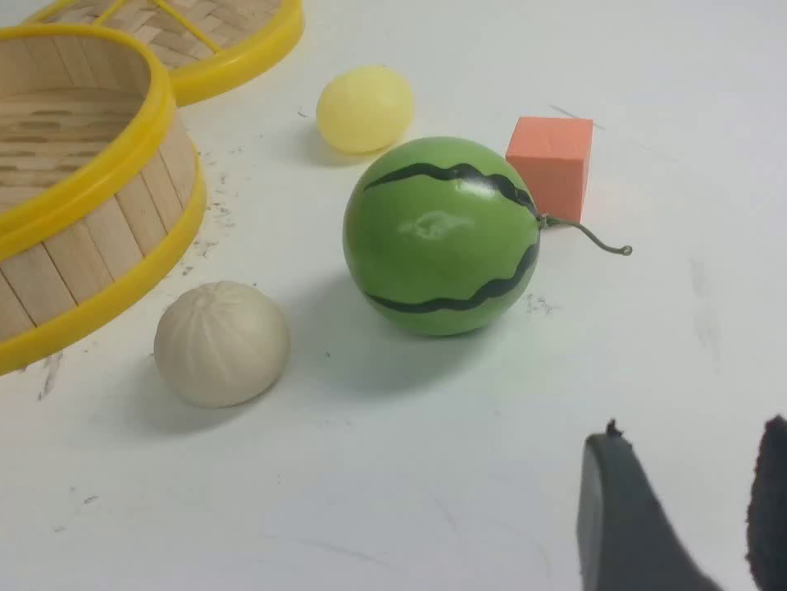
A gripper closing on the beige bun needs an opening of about 5 cm.
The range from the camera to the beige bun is 27 cm.
